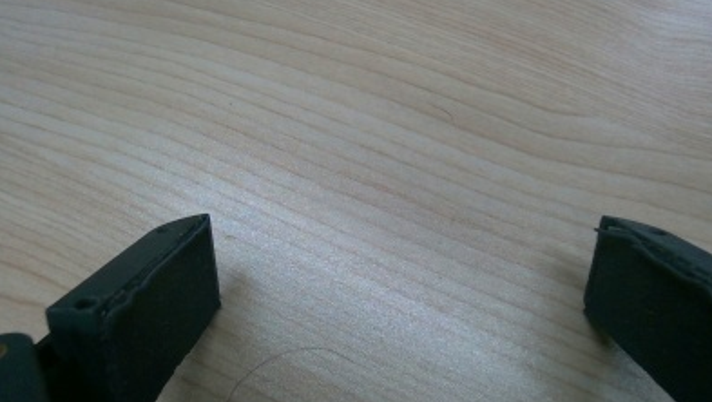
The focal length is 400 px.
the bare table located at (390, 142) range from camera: 0.118 metres
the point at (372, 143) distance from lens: 0.118 metres
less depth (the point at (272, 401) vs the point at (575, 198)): The point at (272, 401)
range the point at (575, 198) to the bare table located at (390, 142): 0.054 metres
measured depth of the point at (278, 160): 0.116 metres
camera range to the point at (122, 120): 0.125 metres
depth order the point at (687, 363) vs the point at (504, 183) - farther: The point at (504, 183)
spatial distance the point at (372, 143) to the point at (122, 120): 0.079 metres
